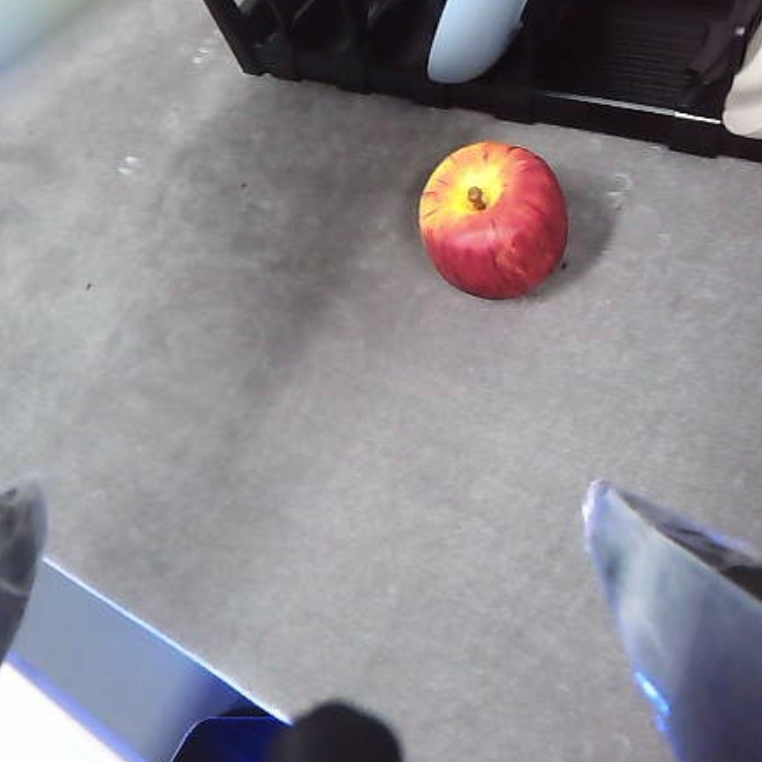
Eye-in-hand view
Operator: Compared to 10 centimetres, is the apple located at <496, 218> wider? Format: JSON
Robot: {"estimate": false}
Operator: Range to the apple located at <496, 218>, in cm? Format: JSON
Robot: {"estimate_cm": 35.6}
